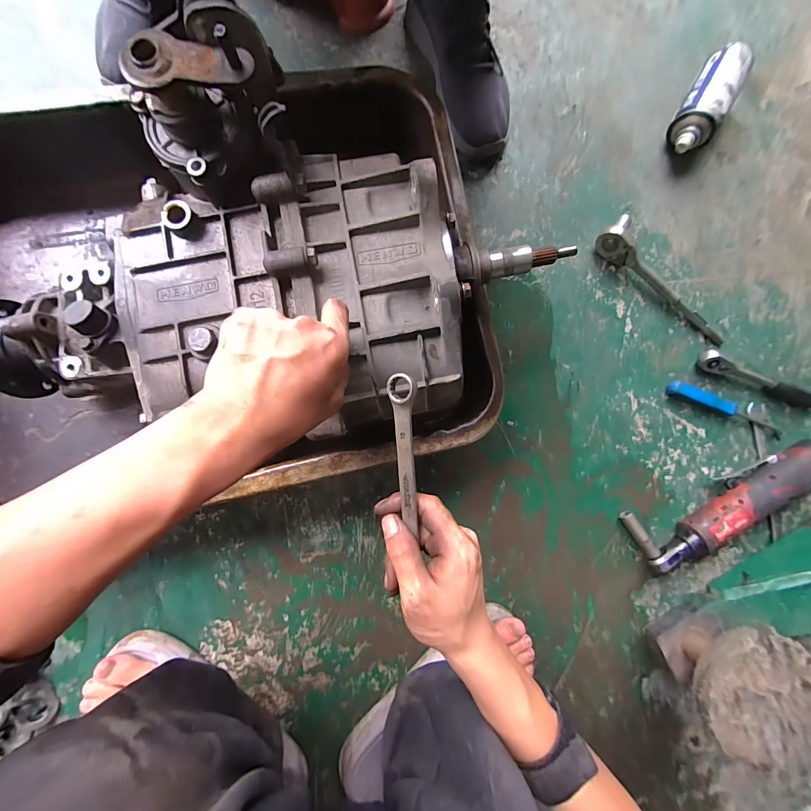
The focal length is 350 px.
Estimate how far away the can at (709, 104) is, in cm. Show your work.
Edge pixels: (743, 42), (677, 154)
True span across the view ≈ 19.6 cm
Span in pixels = √((743 - 677)² + (154 - 42)²) = 130 px
Distance = focal length · true span / span in pixels = 350 · 19.6 / 130 = 52.8 cm
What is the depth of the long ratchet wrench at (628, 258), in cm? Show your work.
Edge pixels: (621, 216), (719, 346)
True span across the view ≈ 23.8 cm
Span in pixels = √((719 - 621)² + (346 - 216)²) = 163 px
Distance = focal length · true span / span in pixels = 350 · 23.8 / 163 = 51.1 cm
